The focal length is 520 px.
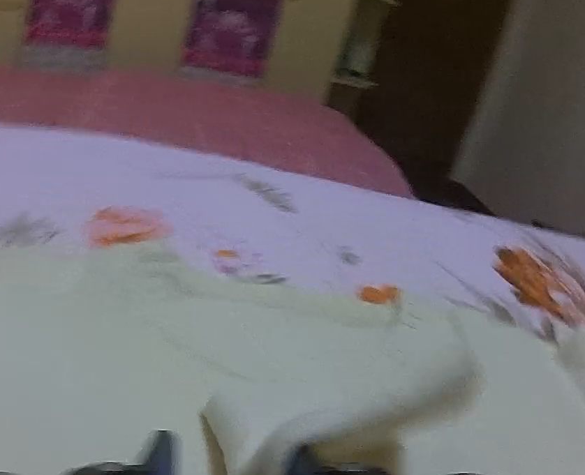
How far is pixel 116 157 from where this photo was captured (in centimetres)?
40.8

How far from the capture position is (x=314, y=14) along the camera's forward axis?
2.41m

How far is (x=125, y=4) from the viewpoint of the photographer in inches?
85.22

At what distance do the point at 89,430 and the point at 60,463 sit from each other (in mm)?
20

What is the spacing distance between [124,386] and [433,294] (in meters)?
0.23

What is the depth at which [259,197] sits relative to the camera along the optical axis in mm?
416

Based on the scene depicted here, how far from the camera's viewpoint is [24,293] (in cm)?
23.3

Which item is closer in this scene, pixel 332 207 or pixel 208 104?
pixel 332 207

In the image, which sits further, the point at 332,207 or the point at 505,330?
the point at 332,207

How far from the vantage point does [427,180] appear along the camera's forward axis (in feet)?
11.33

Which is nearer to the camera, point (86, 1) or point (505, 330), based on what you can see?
point (505, 330)

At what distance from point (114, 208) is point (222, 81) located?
2.27 metres

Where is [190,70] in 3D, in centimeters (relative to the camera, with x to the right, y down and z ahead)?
(-46.7, -81.2, 240.8)

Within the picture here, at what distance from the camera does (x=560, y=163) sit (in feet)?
9.04

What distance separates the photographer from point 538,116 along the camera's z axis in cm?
296.2

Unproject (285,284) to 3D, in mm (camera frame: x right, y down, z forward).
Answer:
(-4, 28, 315)

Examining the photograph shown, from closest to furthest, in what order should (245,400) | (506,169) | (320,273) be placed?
(245,400)
(320,273)
(506,169)

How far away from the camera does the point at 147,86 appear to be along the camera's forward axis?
5.555 ft

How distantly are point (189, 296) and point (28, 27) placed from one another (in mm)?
2376

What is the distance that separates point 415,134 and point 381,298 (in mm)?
3219

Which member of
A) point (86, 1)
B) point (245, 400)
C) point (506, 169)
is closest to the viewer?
point (245, 400)

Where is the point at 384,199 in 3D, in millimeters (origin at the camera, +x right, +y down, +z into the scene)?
(89, -38, 505)

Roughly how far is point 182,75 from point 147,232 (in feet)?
7.43
